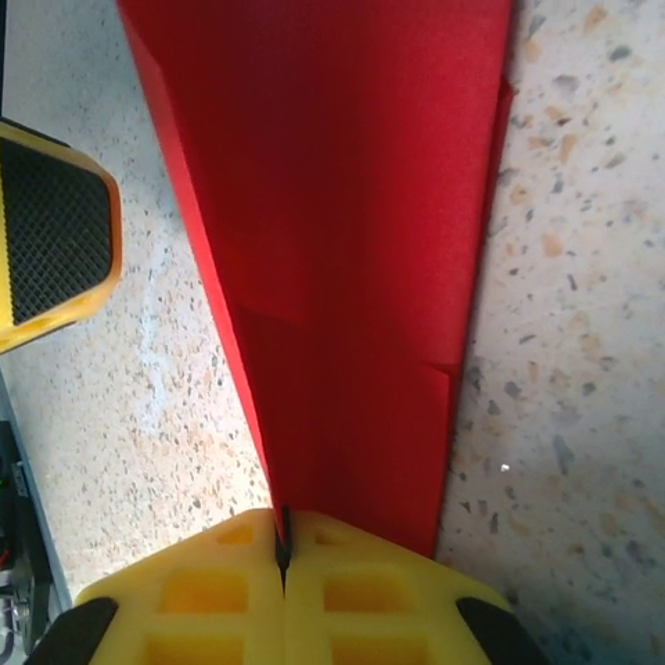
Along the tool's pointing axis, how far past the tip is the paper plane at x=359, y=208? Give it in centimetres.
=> Roughly 2.2cm.
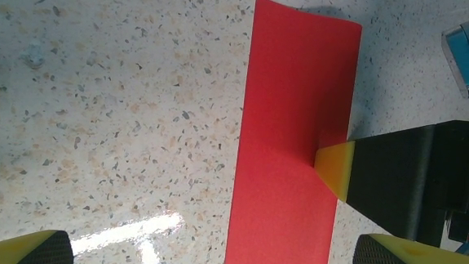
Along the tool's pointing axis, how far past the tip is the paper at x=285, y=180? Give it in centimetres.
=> Roughly 11.1cm.
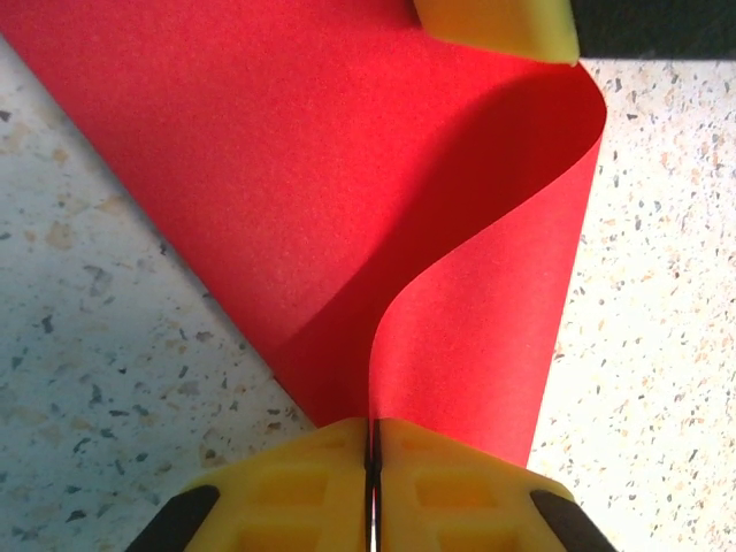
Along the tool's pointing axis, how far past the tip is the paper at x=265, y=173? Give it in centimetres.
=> Roughly 1.2cm.
